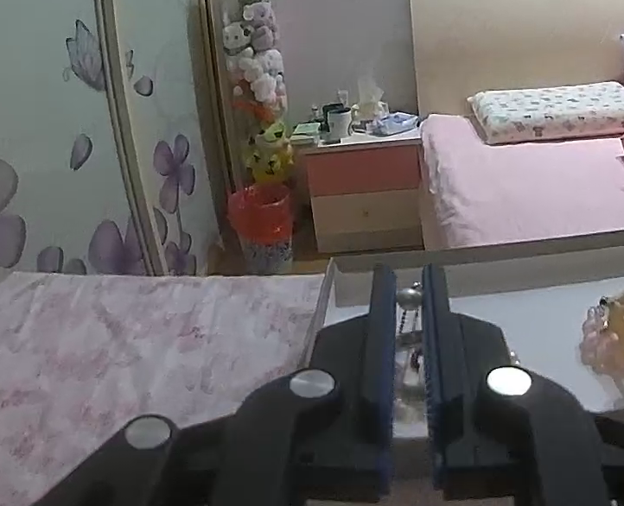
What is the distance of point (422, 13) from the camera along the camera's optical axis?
1.966 metres

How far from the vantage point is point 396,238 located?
2.085 metres

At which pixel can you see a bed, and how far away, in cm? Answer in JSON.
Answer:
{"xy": [523, 183], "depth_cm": 140.2}

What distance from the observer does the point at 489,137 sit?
173.7 centimetres

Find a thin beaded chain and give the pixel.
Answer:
(408, 335)

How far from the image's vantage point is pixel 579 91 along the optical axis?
6.062 ft

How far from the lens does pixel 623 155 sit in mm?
1452

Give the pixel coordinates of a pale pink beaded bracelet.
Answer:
(594, 332)

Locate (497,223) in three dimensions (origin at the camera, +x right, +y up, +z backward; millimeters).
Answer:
(443, 65, -1223)

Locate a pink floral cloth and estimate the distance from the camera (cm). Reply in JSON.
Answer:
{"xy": [91, 365], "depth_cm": 39.4}

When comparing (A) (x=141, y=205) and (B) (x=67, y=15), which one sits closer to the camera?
(B) (x=67, y=15)

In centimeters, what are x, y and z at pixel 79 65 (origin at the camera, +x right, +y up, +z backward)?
(-64.9, 46.9, -128.2)

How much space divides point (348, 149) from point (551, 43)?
97.3 centimetres

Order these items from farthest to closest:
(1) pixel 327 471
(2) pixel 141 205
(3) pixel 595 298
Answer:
(2) pixel 141 205 → (3) pixel 595 298 → (1) pixel 327 471

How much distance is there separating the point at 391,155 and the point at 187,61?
0.885 m

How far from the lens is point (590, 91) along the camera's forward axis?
1824 mm

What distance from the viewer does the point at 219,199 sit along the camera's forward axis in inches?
90.35

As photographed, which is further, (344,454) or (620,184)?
(620,184)

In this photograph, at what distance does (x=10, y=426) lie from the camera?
0.326 metres

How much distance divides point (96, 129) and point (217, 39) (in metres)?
0.958

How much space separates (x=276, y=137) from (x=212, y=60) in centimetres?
46.8

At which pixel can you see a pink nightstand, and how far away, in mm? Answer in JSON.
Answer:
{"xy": [363, 192], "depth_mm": 2025}
